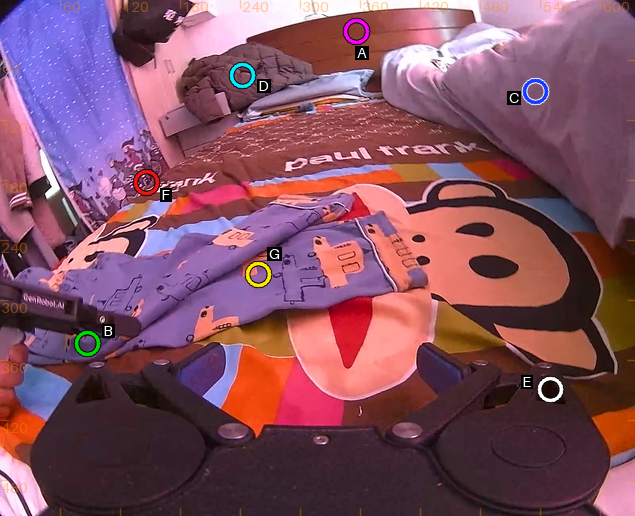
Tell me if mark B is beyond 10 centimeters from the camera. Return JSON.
{"answer": true}
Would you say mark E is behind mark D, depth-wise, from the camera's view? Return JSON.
{"answer": false}
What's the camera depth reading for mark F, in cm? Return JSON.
{"answer_cm": 109.0}
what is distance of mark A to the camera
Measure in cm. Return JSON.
{"answer_cm": 131.7}
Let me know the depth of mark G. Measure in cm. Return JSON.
{"answer_cm": 29.0}
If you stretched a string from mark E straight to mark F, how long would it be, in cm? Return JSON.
{"answer_cm": 139.4}
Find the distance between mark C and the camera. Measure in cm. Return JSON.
{"answer_cm": 22.2}
